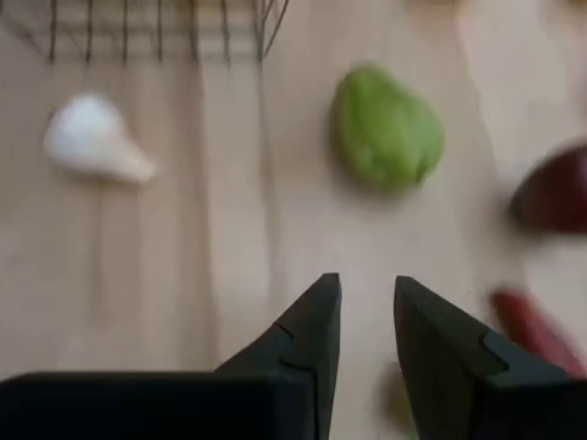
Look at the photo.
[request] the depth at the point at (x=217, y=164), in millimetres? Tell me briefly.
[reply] Depth: 300 millimetres.
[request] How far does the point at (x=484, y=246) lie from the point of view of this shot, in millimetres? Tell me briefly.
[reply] Somewhere near 296 millimetres.
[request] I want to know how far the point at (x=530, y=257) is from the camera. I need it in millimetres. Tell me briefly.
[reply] 296 millimetres or so.
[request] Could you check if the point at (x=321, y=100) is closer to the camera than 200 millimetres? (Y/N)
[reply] N
